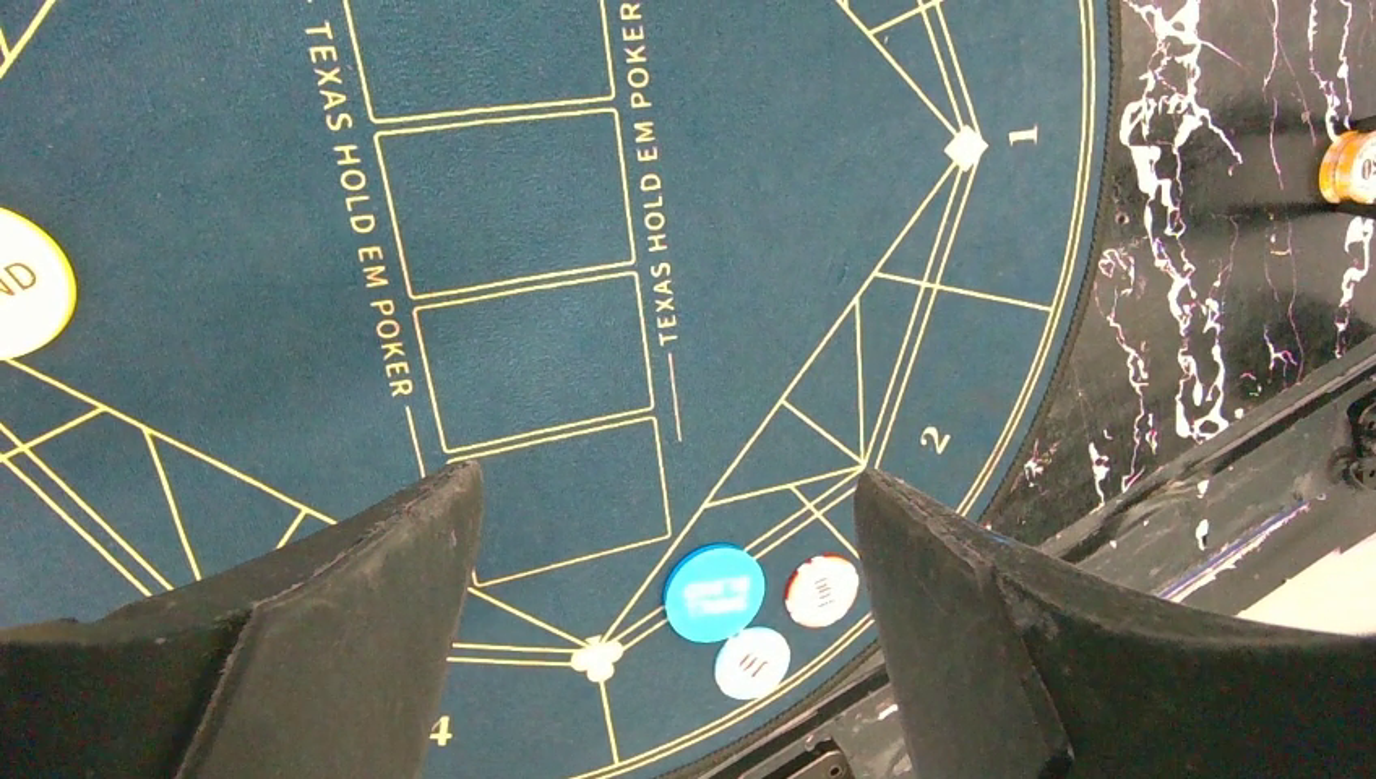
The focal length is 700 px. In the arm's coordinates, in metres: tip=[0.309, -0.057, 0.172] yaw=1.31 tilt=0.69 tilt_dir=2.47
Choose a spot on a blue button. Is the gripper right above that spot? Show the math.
Blue button: pixel (714, 588)
Spot straight below the gripper: (552, 352)
Gap right in the image ≈ 0.072 m
Gap up in the image ≈ -0.116 m
Image right, in the arm's axes = (cos(yaw), sin(yaw)) = (cos(1.31), sin(1.31)) = (0.258, 0.966)
Image up, in the arm's axes = (-sin(yaw), cos(yaw)) = (-0.966, 0.258)
Move = gap right × image right + gap up × image up = 0.072 × (0.258, 0.966) + (-0.116) × (-0.966, 0.258) = (0.131, 0.040) m
Goal = tip + move = (0.309, -0.057) + (0.131, 0.040) = (0.440, -0.017) m
Length of the move = √(0.131² + 0.040²) = 0.137 m
Lined up (within 0.02 m)? 0.137 ≥ 0.02, so no
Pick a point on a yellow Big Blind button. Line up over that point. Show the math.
Yellow Big Blind button: pixel (36, 268)
Spot straight below the gripper: (552, 352)
Gap right in the image ≈ -0.166 m
Gap up in the image ≈ 0.037 m
Image right, in the arm's axes = (cos(yaw), sin(yaw)) = (cos(1.31), sin(1.31)) = (0.258, 0.966)
Image up, in the arm's axes = (-sin(yaw), cos(yaw)) = (-0.966, 0.258)
Move = gap right × image right + gap up × image up = -0.166 × (0.258, 0.966) + 0.037 × (-0.966, 0.258) = (-0.079, -0.151) m
Goal = tip + move = (0.309, -0.057) + (-0.079, -0.151) = (0.230, -0.208) m
Length of the move = √((-0.079)² + (-0.151)²) = 0.170 m
Lined up before the move (within 0.02 m)? 0.170 ≥ 0.02, so no
